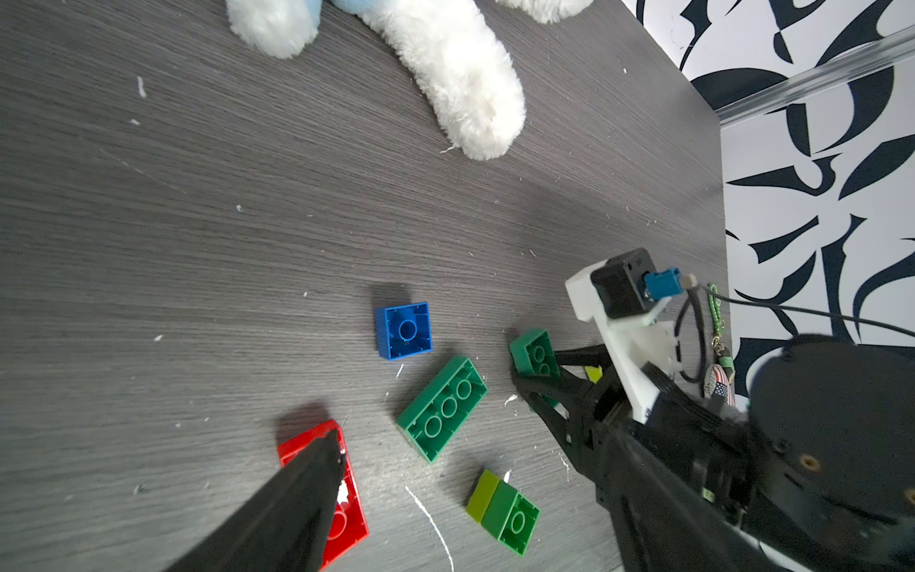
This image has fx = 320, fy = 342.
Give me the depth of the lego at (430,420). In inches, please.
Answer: approx. 8.8 in
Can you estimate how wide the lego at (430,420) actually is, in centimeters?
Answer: approx. 3.7 cm
